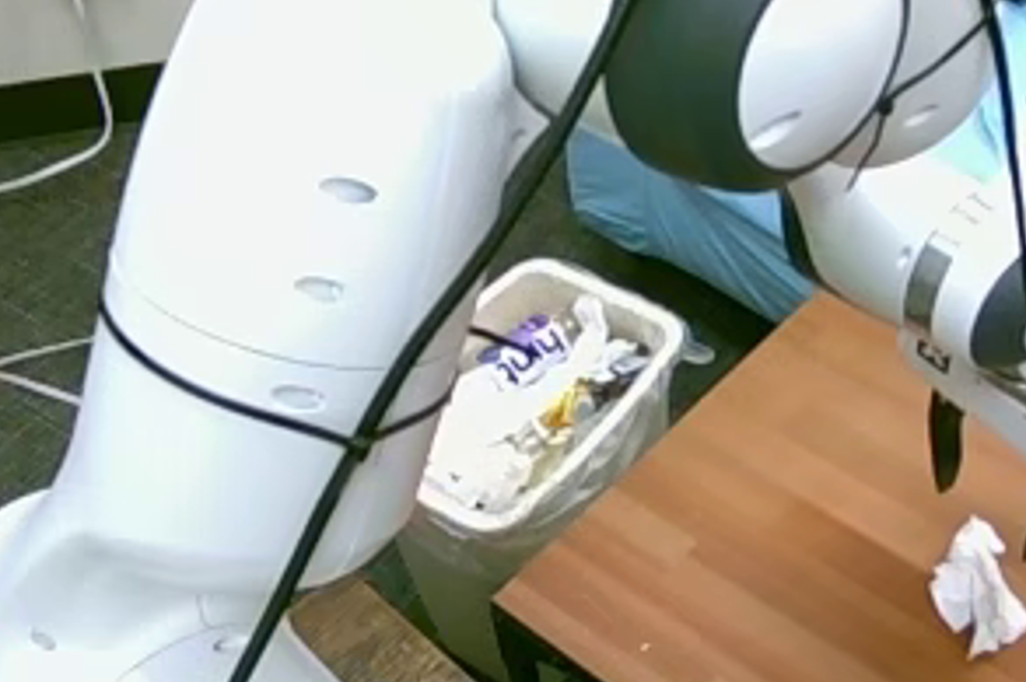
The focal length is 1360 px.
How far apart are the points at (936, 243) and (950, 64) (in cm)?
21.5
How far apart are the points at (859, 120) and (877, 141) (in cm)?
1.7
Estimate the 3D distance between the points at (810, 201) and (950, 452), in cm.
30.2
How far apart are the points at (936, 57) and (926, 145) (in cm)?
4.9
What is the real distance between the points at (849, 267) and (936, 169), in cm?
7.5
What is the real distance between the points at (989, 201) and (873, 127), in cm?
21.4
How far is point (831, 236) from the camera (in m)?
0.778
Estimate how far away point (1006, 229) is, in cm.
73.1
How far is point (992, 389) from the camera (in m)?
0.915
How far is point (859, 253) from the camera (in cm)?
77.0
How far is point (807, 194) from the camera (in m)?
0.755
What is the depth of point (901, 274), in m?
0.754
